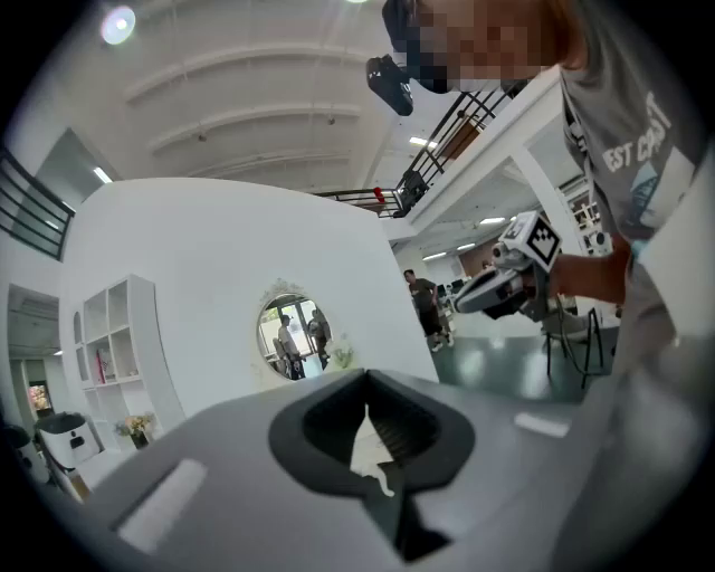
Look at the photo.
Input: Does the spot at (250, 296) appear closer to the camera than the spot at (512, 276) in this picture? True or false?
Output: False
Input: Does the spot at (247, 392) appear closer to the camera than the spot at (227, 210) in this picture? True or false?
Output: True
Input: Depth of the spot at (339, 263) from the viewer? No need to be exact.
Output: About 1230 mm
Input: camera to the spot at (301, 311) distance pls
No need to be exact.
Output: About 1091 mm
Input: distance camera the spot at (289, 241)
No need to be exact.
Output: About 1146 mm
